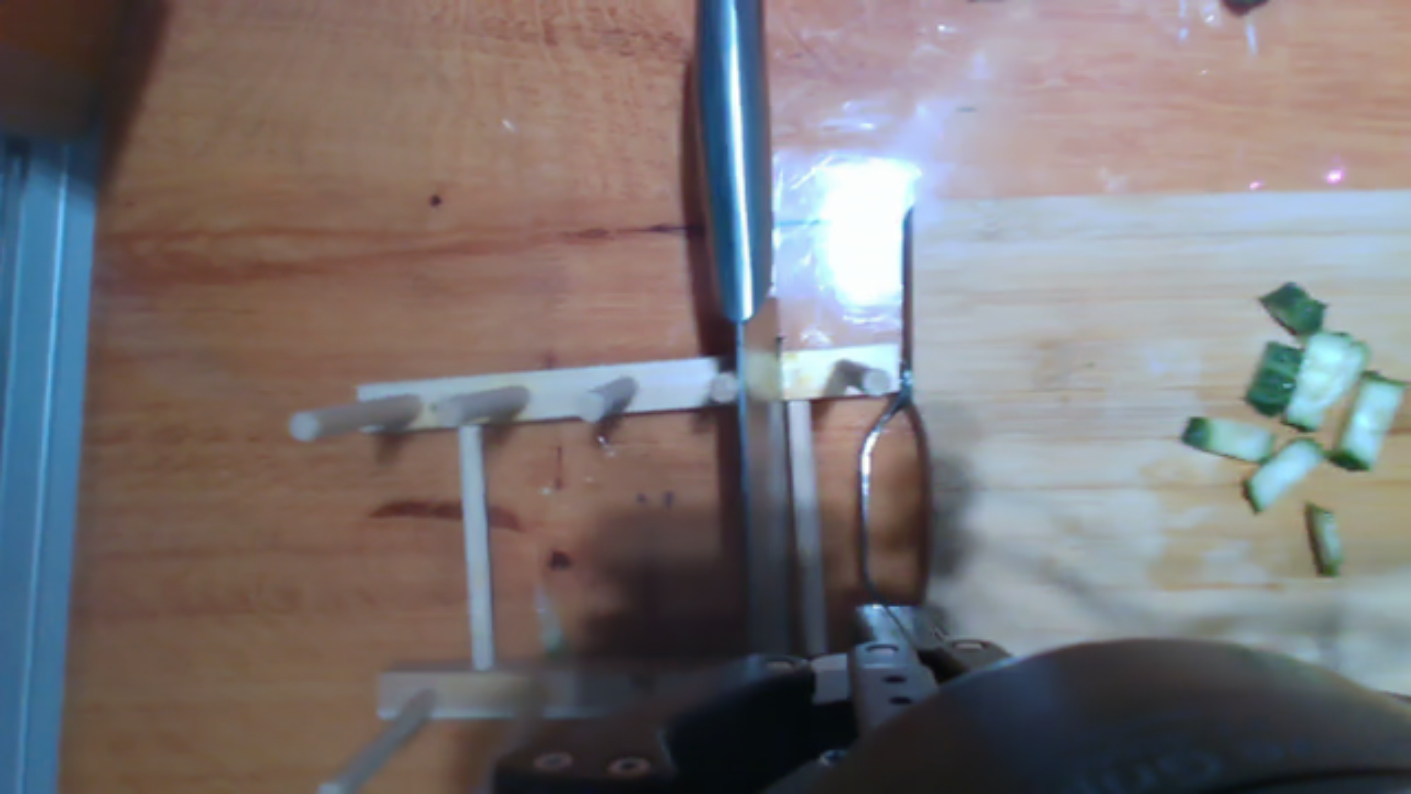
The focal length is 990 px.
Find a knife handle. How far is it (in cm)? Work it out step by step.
Pixel: (733, 76)
Edges: (705, 162), (771, 159)
Span in pixels = √((771 - 705)² + (162 - 159)²) = 66 px
Physical span ≈ 2.0 cm
Depth = focal length × physical span / span in pixels = 990 × 2.0 / 66 = 30.0 cm
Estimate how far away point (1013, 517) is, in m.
0.385
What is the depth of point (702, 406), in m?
0.402
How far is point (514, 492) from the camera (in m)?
0.408
